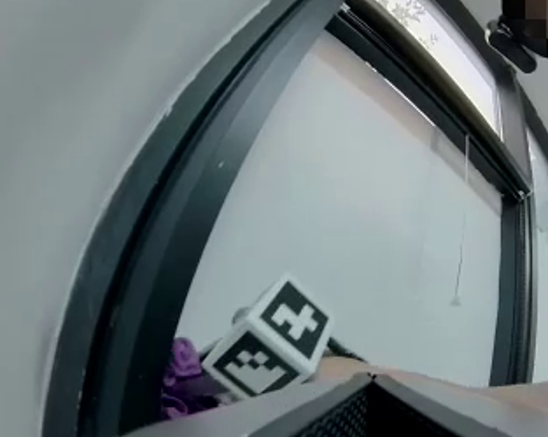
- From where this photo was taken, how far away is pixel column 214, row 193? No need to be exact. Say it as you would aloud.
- Thirty-one centimetres.
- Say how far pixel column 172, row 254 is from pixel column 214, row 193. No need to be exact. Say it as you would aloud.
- Eight centimetres.
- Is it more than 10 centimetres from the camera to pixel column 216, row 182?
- Yes.
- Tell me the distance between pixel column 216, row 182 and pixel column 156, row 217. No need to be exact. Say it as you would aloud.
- Seven centimetres.
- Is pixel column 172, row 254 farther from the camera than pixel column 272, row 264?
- No.
